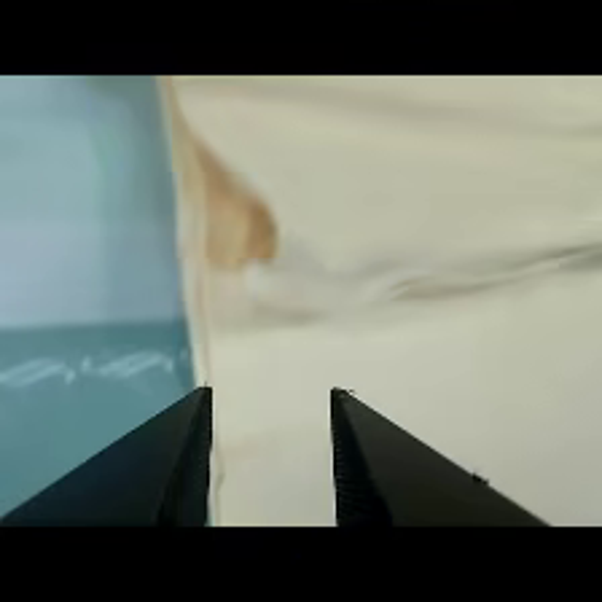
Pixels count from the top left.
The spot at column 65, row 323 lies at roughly 23 centimeters from the camera.
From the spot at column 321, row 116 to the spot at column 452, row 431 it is 16 centimeters.
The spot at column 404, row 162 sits 24 centimeters from the camera.
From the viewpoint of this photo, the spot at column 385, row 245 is 26 centimeters away.
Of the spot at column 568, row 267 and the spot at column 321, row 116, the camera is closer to the spot at column 321, row 116.
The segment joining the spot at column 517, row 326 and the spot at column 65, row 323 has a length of 20 centimeters.
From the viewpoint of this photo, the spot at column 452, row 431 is 31 centimeters away.
